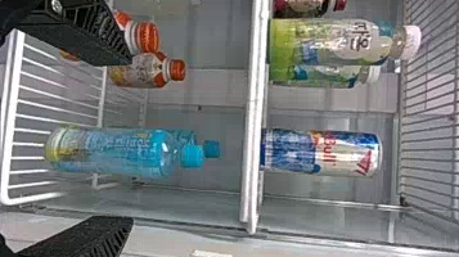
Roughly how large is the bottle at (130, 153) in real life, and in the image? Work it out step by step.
True size ≈ 21.0 cm
Edges: (45, 148), (203, 158)
Apparent size = √((203 - 45)² + (158 - 148)²) = 158 px
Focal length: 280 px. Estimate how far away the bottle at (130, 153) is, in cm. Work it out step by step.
Distance from the camera = focal length × true size / apparent size = 280 × 21.0 / 158 = 37.2 cm
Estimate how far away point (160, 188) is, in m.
0.61
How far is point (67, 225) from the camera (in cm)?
31.1
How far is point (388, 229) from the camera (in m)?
0.36
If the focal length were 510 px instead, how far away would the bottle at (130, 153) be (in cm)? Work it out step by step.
Distance from the camera = focal length × true size / apparent size = 510 × 21.0 / 158 = 67.8 cm
